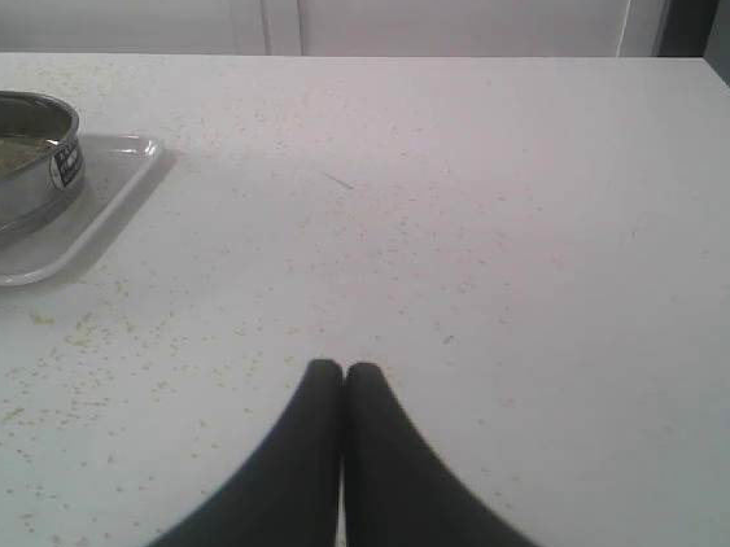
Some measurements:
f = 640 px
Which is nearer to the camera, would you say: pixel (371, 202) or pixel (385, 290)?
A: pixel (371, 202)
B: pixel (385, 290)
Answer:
B: pixel (385, 290)
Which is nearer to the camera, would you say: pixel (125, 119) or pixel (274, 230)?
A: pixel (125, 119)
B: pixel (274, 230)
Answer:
B: pixel (274, 230)
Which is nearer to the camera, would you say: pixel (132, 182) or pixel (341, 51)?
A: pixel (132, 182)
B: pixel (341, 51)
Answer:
A: pixel (132, 182)
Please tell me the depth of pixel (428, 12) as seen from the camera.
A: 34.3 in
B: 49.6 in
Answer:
A: 34.3 in
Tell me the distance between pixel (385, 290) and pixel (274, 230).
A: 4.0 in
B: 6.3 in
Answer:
A: 4.0 in
